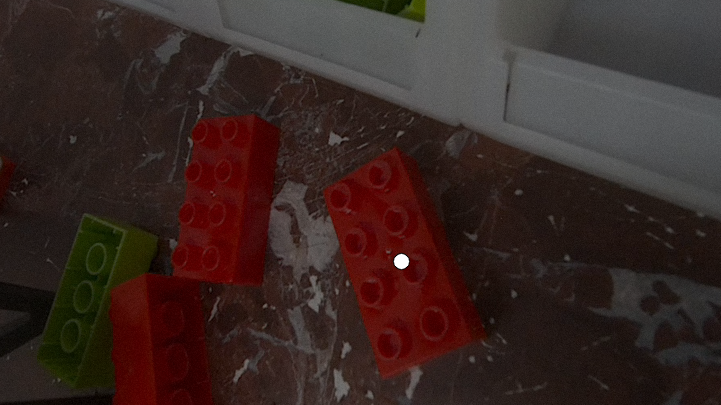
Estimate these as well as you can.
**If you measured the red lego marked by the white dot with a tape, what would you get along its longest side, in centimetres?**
6.3 centimeters

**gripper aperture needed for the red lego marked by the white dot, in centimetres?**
3.5 centimeters

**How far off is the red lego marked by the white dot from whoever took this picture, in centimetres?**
17.2 centimeters

